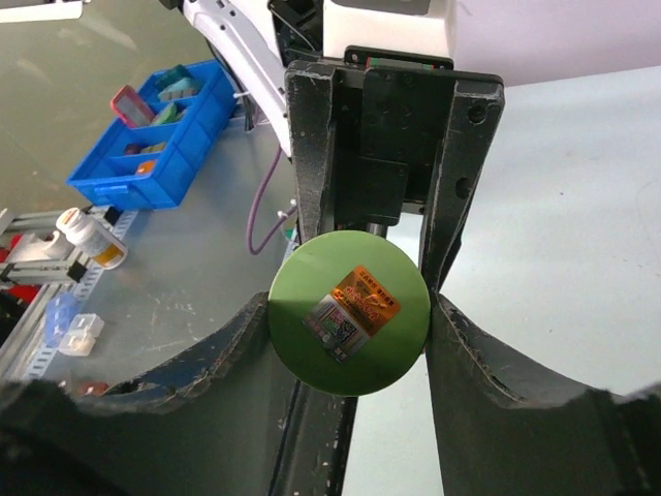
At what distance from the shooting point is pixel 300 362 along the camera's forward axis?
129mm

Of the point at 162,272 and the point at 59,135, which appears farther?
the point at 59,135

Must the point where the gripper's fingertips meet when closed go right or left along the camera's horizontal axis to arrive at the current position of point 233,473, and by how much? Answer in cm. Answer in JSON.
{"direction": "left", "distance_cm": 2.7}

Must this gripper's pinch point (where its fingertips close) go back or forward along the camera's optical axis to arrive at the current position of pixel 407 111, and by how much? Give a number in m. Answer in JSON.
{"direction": "forward", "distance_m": 0.053}

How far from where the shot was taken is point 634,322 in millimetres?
422

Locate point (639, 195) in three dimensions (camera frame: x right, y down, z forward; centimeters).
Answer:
(36.8, -6.2, 50.5)

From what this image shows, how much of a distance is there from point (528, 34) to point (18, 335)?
0.940 metres

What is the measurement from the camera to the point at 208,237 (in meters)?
0.724

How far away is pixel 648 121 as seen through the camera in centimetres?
56.6

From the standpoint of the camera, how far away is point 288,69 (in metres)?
0.188

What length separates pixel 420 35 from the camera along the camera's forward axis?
7.37 inches

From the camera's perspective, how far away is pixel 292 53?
33.0 cm

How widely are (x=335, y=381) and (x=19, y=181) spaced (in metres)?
1.876

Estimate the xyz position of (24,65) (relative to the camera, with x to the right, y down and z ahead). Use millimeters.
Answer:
(-861, -514, 1291)

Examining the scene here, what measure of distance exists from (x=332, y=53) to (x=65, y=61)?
4.435 ft

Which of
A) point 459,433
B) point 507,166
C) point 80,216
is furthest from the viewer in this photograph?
point 80,216

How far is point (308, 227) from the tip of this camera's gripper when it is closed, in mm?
72

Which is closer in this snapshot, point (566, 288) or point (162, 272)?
point (566, 288)

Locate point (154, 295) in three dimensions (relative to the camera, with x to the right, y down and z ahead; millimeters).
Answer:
(-264, 71, 681)

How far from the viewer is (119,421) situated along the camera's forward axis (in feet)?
0.157

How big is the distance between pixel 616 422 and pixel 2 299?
103.8cm

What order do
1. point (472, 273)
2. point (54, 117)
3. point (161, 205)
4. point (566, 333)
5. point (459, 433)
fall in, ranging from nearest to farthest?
point (459, 433)
point (566, 333)
point (472, 273)
point (161, 205)
point (54, 117)

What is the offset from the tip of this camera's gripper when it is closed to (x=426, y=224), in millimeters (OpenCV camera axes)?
(38, -29, 61)

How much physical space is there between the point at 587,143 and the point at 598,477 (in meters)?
0.642

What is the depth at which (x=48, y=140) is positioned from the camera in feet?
4.817

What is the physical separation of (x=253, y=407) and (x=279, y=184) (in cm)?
65.9
